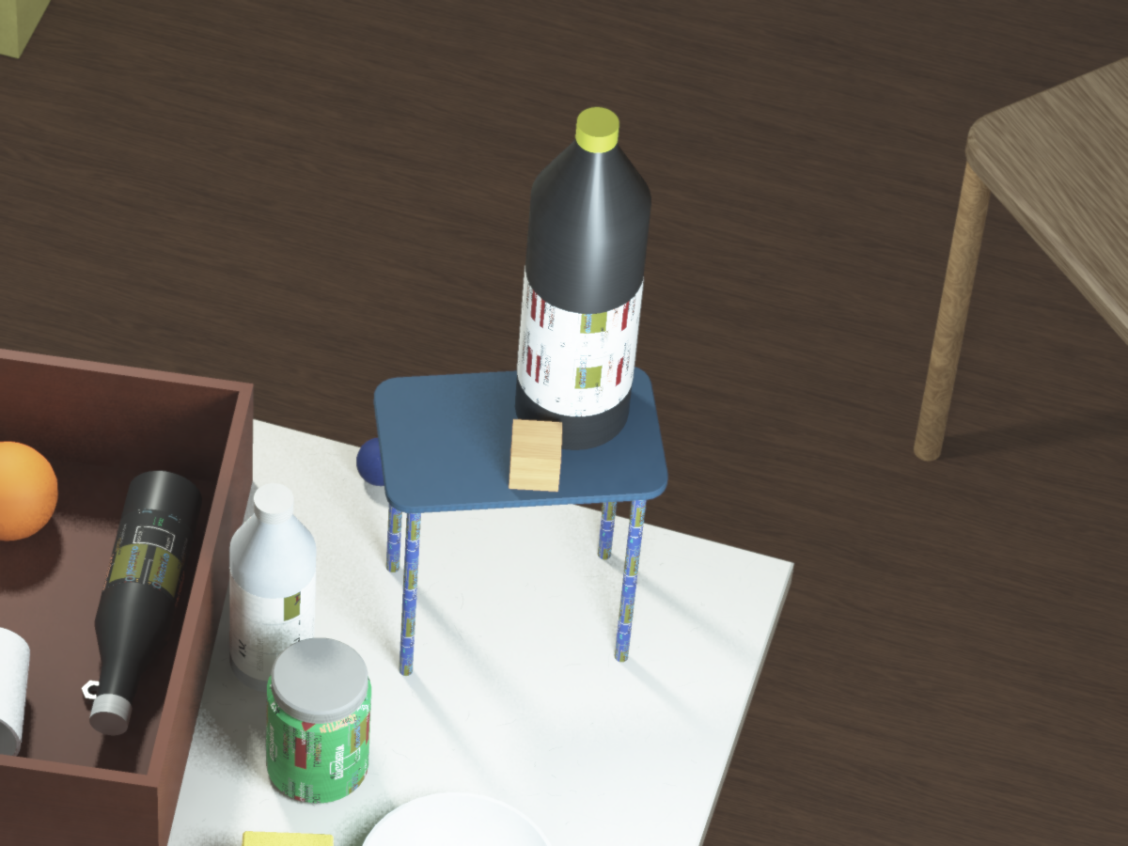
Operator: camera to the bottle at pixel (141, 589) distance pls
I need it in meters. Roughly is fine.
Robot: The depth at the bottle at pixel (141, 589) is 3.4 m.
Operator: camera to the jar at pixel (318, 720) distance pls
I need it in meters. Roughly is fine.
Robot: The depth at the jar at pixel (318, 720) is 3.3 m.
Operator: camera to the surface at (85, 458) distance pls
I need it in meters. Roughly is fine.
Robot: The depth at the surface at (85, 458) is 3.6 m.
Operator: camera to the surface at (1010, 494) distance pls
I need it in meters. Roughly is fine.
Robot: The depth at the surface at (1010, 494) is 4.5 m.
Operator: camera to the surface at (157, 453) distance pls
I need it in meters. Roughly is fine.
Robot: The depth at the surface at (157, 453) is 3.6 m.
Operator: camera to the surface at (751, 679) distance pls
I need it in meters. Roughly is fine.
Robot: The depth at the surface at (751, 679) is 3.5 m.
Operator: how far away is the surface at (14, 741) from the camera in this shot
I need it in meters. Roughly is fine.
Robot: The depth of the surface at (14, 741) is 3.4 m.
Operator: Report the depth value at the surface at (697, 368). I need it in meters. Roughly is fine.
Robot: Relative to the camera, the surface at (697, 368) sits at a depth of 4.6 m.
